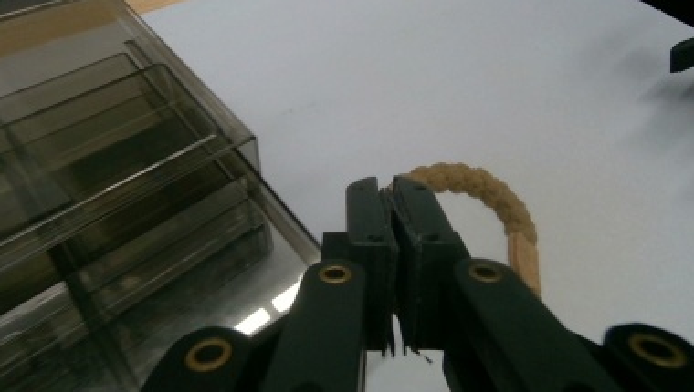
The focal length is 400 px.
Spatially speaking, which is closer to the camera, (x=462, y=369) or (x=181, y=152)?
(x=462, y=369)

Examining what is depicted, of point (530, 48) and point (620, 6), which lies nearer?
point (530, 48)

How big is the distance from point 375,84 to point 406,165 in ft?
0.278

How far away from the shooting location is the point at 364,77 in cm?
33.3

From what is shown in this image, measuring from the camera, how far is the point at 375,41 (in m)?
0.361

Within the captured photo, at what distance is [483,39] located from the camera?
14.83 inches

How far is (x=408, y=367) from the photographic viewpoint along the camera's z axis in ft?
0.700

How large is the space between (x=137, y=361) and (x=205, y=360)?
0.181 m

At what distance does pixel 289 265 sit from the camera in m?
0.238

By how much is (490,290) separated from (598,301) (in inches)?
8.88

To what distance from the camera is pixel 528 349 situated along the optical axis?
0.053 metres

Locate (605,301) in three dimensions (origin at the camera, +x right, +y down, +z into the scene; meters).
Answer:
(0.158, 0.065, 0.243)

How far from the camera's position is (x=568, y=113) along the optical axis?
13.02 inches

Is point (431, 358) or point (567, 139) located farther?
point (567, 139)

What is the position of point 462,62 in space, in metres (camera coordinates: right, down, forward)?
(0.104, -0.120, 0.355)

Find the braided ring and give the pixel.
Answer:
(508, 203)

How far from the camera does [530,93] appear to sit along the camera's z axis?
0.341m

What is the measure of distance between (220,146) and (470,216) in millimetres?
178
